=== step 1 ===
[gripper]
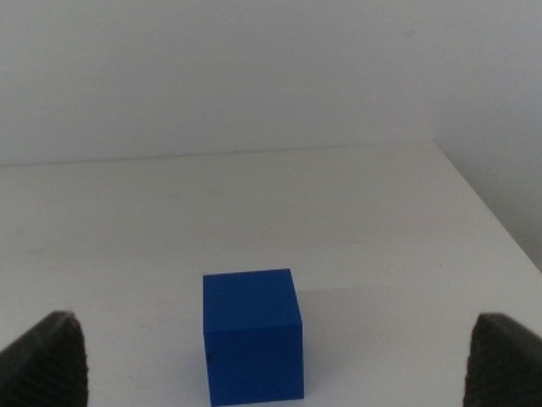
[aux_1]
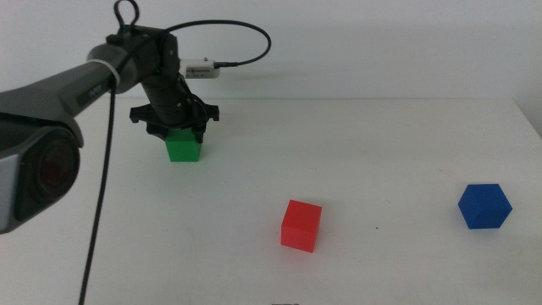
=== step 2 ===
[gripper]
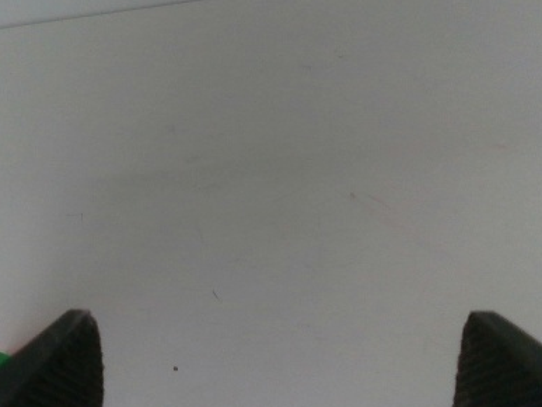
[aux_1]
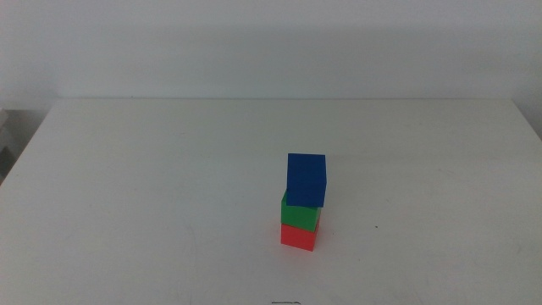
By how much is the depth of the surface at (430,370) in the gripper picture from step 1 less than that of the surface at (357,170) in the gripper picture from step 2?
150 millimeters

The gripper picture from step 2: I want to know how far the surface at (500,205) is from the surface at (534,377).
401 millimeters

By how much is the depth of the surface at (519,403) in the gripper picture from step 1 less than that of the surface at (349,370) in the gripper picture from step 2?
338 millimeters

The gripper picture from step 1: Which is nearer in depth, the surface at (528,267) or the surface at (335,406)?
The surface at (335,406)

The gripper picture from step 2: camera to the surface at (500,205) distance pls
472 millimeters

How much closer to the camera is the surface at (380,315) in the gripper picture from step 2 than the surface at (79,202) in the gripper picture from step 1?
119 millimeters

